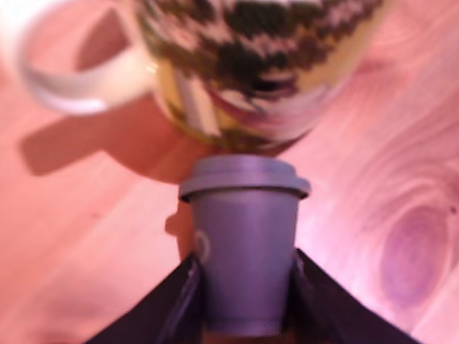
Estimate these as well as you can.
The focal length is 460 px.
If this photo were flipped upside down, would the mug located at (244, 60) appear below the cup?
Yes.
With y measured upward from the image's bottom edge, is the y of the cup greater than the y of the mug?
No.
